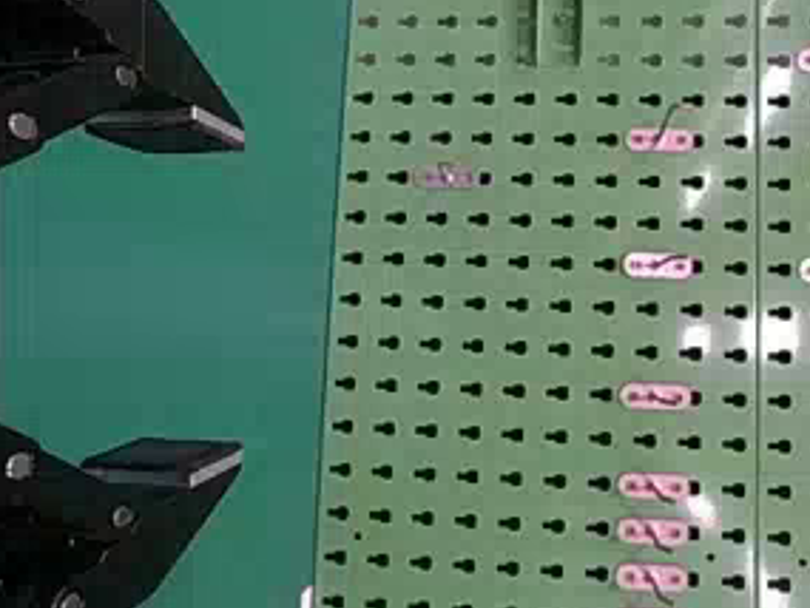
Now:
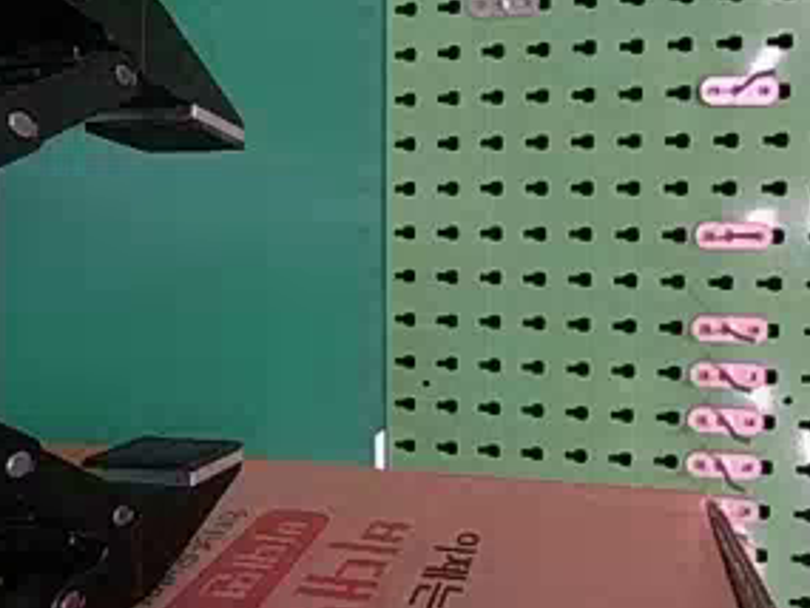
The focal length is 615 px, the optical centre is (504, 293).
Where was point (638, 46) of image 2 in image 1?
[568, 222]
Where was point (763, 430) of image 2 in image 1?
[688, 587]
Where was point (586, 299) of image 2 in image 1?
[519, 454]
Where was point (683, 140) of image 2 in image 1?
[609, 307]
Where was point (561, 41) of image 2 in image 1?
[499, 212]
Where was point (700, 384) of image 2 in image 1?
[627, 539]
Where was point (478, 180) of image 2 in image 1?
[418, 336]
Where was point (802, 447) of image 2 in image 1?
[724, 601]
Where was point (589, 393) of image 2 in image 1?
[521, 546]
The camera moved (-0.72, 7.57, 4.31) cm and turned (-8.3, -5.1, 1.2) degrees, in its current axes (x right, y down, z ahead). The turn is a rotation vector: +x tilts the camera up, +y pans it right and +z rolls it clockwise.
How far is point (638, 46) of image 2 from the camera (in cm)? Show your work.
In image 1: (568, 222)
Lens distortion: small
Without the rotation = (568, 222) rotated by (8.3, 5.1, -1.2) degrees = (624, 126)
Parallax in y = 126 - 46 = 80 px
Pixels from centre = 126 - 293 = -167 px
Depth = (focal length × move down - pixels from centre × move ahead) / parallax = (615 × 7.57 - (-167) × 4.31) / 80 = (4655.55 - (-719.77)) / 80 = 5375.32 / 80 = 67.2 cm
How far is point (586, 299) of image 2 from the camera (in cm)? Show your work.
In image 1: (519, 454)
Lens distortion: small
Without the rotation = (519, 454) rotated by (8.3, 5.1, -1.2) degrees = (575, 361)
Parallax in y = 361 - 299 = 62 px
Pixels from centre = 361 - 293 = 68 px
Depth = (focal length × move down - pixels from centre × move ahead) / parallax = (615 × 7.57 - 68 × 4.31) / 62 = (4655.55 - 293.08) / 62 = 4362.47 / 62 = 70.4 cm
